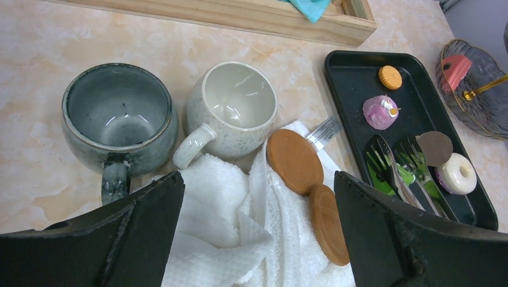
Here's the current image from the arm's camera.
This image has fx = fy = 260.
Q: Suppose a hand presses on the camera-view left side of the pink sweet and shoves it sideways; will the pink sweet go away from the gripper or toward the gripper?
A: away from the gripper
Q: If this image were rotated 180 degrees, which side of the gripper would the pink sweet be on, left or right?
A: left
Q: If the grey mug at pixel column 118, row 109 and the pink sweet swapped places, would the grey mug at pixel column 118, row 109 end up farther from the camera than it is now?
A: yes
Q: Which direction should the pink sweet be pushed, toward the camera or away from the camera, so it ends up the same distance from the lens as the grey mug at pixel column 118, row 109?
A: toward the camera
